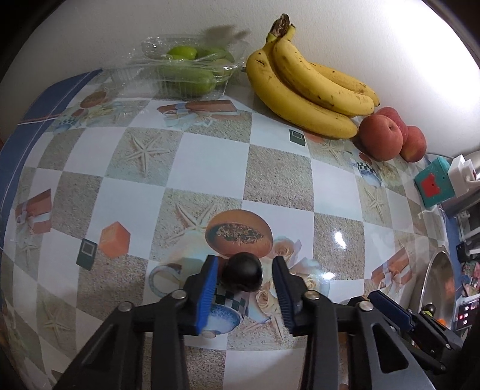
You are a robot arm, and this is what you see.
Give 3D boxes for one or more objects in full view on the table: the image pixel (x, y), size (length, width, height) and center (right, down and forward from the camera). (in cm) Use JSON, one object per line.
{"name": "black ball", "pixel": [242, 271], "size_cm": [2.6, 2.6, 2.0], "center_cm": [0.0, 5.4, 11.8]}

